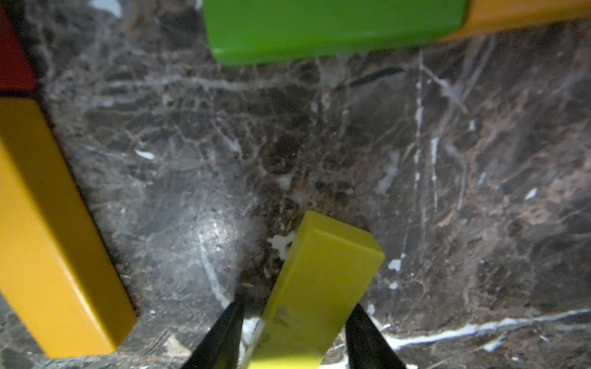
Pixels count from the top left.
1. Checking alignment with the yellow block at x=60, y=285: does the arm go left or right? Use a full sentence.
To center on the yellow block at x=60, y=285, the arm must translate left.
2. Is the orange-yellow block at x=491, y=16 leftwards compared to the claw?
no
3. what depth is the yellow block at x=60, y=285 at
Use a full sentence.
From the viewpoint of this photo, the yellow block at x=60, y=285 is 72 mm away.
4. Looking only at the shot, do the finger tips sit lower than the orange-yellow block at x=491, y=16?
Yes.
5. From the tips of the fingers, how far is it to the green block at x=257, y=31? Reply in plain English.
Distance from the fingertips to the green block at x=257, y=31: 97 mm.
